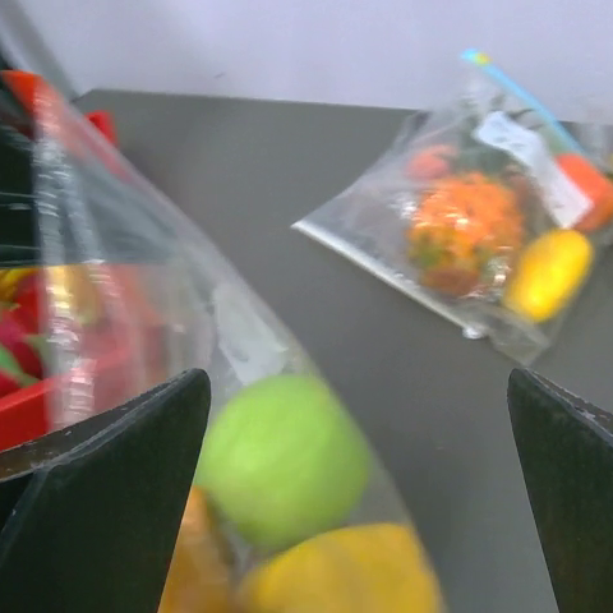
[request] The bag at pixel (485, 211) would linger in the frame longest under a pan in which direction, left or right?
[reply] Right.
[request] On which side should I place a label so it sits over the bag at pixel (485, 211), left or right?
[reply] Right.
